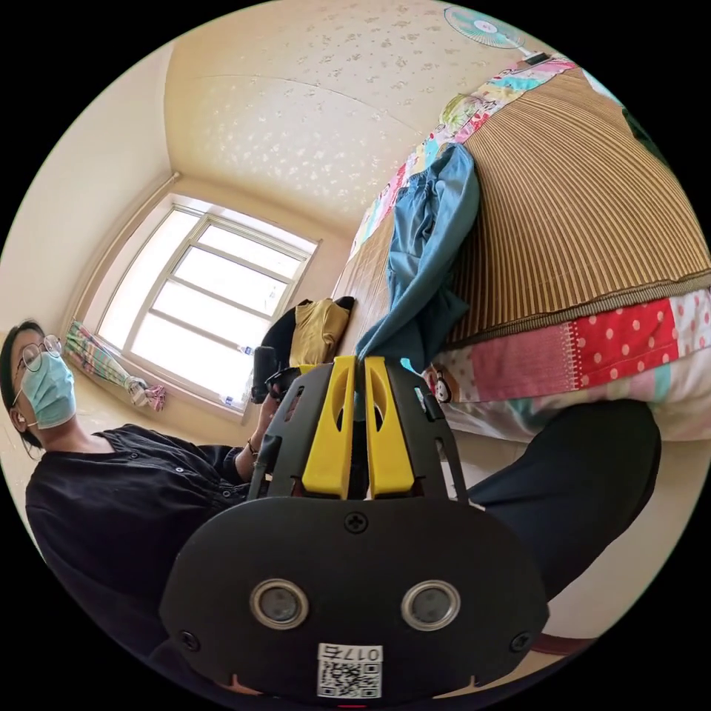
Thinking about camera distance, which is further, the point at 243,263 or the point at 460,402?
the point at 243,263

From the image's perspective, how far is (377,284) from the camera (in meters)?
0.665

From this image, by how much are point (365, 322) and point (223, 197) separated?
245.4 cm

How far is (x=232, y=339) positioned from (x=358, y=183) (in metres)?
1.818

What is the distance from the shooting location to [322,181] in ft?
4.784

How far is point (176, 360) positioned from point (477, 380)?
2.221 metres

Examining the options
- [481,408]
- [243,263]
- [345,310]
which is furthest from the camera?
[243,263]

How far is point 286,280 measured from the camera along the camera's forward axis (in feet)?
6.578

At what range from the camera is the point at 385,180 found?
1325 millimetres

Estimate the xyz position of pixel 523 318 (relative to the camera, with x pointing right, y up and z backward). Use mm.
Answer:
(179, 48, -176)

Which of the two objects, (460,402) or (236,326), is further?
(236,326)

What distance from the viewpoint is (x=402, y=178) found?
1.021 meters

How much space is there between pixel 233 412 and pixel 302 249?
5.871ft

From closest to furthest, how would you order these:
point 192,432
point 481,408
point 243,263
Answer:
1. point 481,408
2. point 192,432
3. point 243,263

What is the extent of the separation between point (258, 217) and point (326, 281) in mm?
1052

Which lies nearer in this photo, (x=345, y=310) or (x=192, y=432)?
(x=345, y=310)

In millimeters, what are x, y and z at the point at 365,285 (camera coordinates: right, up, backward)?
(37, 310, -802)

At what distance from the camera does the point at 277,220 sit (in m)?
1.789

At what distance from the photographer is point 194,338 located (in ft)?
5.244

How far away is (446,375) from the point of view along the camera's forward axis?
0.899ft

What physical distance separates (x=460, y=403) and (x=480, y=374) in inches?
2.16

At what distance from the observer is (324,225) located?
197.6 centimetres

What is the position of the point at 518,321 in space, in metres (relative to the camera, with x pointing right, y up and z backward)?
(0.176, 0.044, -0.182)
